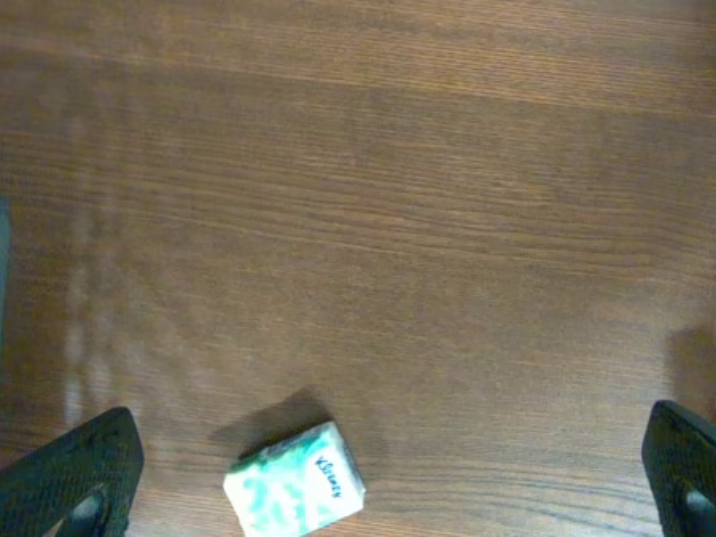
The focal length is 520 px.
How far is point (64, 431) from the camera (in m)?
0.347
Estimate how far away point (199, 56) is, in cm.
33.7
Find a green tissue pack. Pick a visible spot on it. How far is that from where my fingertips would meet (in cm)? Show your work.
Where the fingertips would meet: pixel (390, 433), depth ≈ 9.5 cm
Green tissue pack: pixel (293, 488), depth ≈ 31.1 cm
Forward = object depth − fingertip depth = 31.1 − 9.5 = 21.6 cm
Right of the fingertips ≈ -6.1 cm
Down from the fingertips ≈ 11.0 cm
Straight-line distance = √(forward² + right² + down²) = √(21.6² + (-6.1)² + 11.0²) = 25.0 cm
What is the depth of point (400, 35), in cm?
33.0
